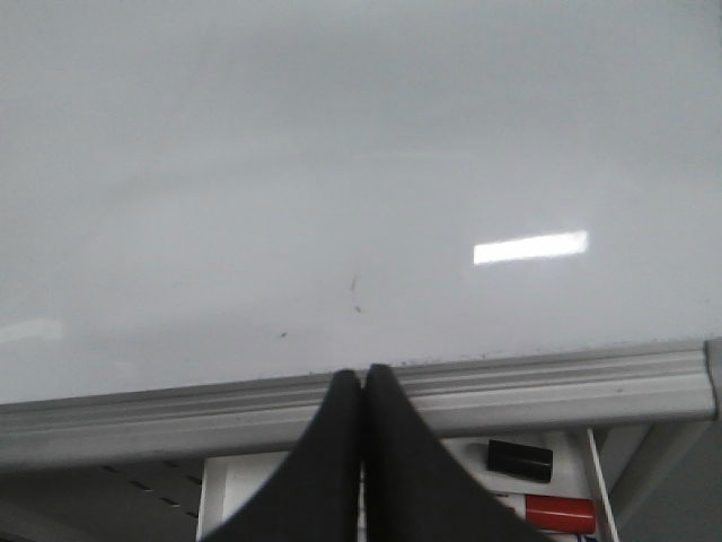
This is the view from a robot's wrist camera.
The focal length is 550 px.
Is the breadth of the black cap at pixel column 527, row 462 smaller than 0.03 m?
Yes.
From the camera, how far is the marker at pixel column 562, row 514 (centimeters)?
Around 26.8 cm.
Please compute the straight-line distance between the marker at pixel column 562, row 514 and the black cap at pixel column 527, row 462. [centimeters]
Around 2.7 cm.
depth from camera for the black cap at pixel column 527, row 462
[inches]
Around 11.1 in.
